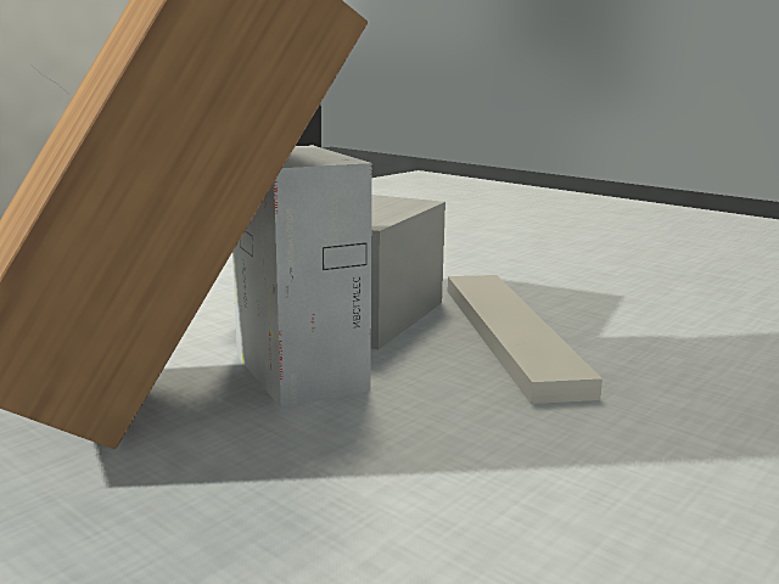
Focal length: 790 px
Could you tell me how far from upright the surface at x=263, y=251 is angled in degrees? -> About 0 deg.
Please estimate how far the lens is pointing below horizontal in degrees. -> About 17 deg.
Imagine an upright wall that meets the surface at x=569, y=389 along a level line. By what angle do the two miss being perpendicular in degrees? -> About 90 deg.
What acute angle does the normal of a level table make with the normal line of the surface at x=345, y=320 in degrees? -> About 90 deg.
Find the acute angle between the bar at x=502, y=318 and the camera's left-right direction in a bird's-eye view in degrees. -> About 81 deg.
